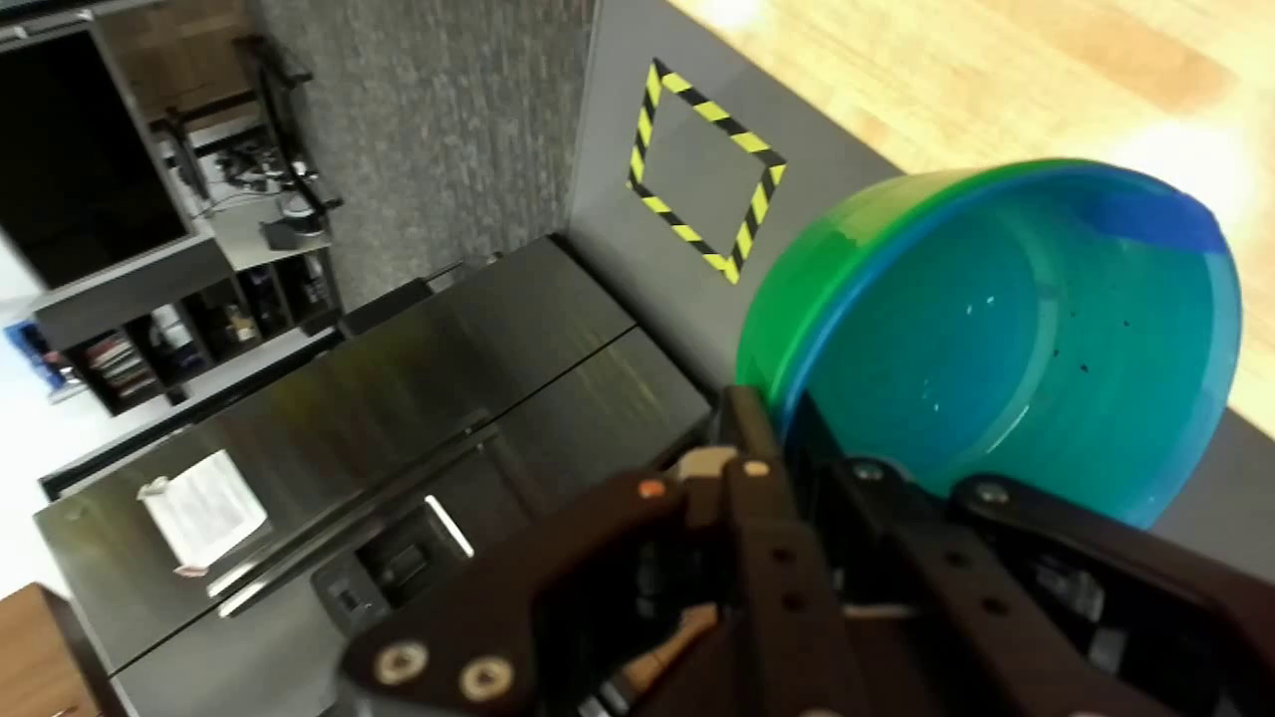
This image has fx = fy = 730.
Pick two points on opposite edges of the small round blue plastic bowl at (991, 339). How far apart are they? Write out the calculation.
Real size ≈ 11.8 cm
Opposite edges: (758, 289), (1236, 363)
Size in the image = √((1236 − 758)² + (363 − 289)²) = 484 px
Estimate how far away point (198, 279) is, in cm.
432.3
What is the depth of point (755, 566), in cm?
9.3
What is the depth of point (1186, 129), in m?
0.317
